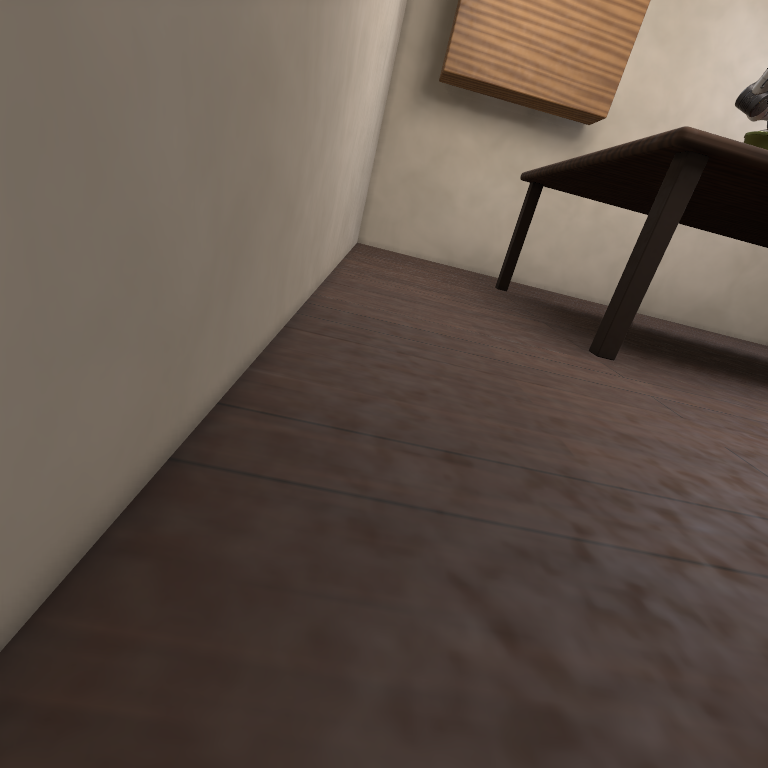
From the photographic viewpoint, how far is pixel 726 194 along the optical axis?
1.690 m

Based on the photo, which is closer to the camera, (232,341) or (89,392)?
(89,392)

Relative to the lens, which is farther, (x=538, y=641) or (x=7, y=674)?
(x=538, y=641)

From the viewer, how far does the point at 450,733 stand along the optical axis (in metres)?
0.269

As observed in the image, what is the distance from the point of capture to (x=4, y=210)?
0.189 m

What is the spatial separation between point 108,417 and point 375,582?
0.249 meters

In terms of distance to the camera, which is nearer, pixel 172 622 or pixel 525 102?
pixel 172 622

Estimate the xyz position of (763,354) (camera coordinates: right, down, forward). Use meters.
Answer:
(2.771, -0.215, 3.104)

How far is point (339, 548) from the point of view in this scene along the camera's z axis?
390mm

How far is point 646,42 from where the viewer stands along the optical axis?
122.74 inches

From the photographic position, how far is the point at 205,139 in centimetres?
37.0

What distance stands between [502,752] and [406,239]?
12.041 feet

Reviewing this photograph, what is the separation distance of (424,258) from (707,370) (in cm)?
236.7

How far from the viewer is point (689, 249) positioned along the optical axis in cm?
366.2

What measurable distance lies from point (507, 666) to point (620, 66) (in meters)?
3.799

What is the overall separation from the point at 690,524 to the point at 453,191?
11.181 feet

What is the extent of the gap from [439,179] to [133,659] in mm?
3731

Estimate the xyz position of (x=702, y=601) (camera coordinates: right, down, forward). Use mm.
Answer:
(332, 227, 443)

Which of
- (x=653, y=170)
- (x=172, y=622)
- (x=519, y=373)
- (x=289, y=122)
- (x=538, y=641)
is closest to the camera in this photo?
(x=172, y=622)

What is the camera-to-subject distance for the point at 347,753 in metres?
0.246

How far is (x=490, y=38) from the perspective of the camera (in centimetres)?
282.4

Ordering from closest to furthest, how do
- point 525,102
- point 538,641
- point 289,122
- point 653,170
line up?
point 538,641 → point 289,122 → point 653,170 → point 525,102

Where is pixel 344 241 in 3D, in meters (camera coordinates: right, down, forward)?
(-0.205, -0.739, 2.206)
